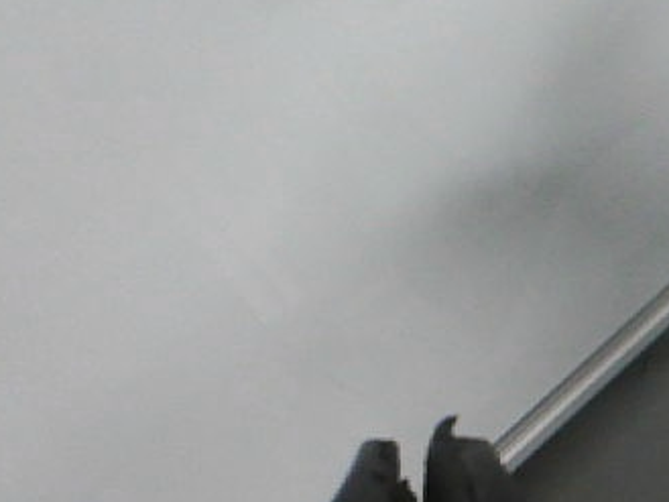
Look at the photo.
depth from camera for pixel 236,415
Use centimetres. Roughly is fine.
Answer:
The depth is 36 centimetres.
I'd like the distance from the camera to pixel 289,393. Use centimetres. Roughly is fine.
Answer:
37 centimetres or so.
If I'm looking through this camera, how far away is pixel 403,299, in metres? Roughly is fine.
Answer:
Maybe 0.39 metres.
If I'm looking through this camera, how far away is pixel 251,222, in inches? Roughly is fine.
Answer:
14 inches or so.
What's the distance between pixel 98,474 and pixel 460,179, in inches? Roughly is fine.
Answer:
About 7 inches, straight-line.
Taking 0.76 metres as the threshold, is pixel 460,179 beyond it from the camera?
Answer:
No.
